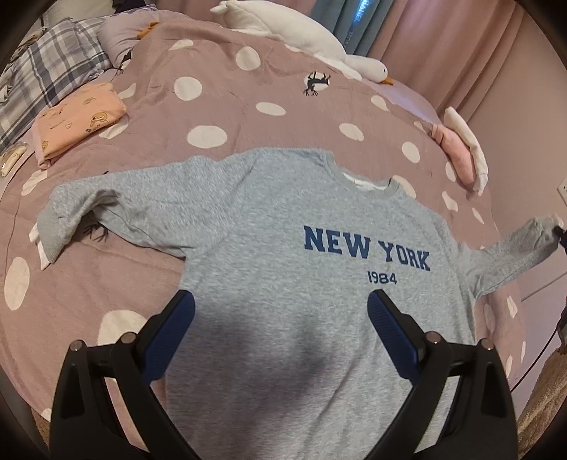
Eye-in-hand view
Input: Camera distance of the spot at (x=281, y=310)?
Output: The camera is 0.199 m from the spot at (x=281, y=310).
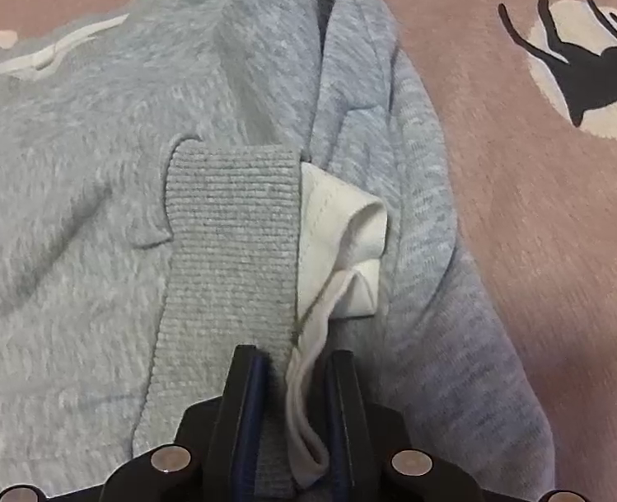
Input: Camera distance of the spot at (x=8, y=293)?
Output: The camera is 0.146 m from the spot at (x=8, y=293).
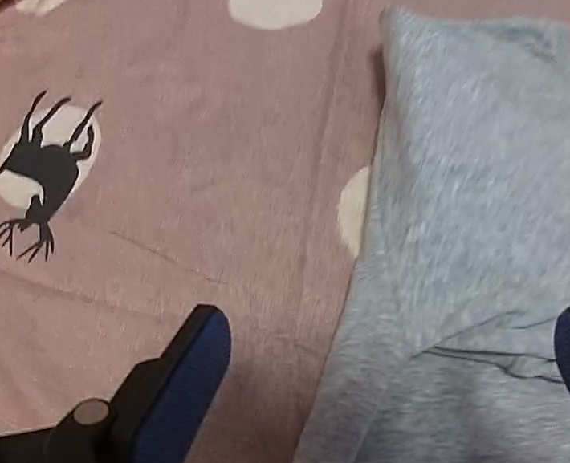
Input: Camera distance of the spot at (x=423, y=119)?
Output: The camera is 0.216 m from the spot at (x=423, y=119).
